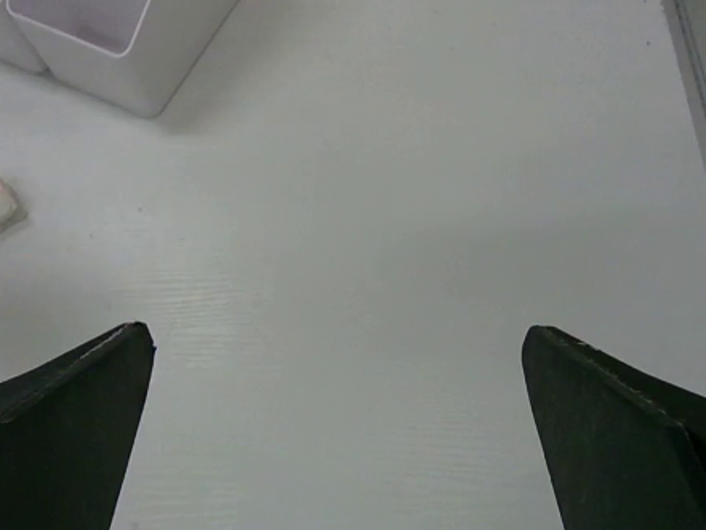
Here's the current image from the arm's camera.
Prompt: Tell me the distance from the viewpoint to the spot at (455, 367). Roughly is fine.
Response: The depth is 0.38 m.

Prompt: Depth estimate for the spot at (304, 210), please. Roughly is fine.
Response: 0.41 m or so.

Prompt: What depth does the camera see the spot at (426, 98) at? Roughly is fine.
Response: Around 0.45 m.

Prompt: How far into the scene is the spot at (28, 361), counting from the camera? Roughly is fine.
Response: Depth: 0.38 m.

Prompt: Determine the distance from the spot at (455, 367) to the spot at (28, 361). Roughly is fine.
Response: Just about 0.26 m.

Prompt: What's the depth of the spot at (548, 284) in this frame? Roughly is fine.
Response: It's 0.40 m away.

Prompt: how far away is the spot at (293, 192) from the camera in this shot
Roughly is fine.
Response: Depth: 0.42 m.

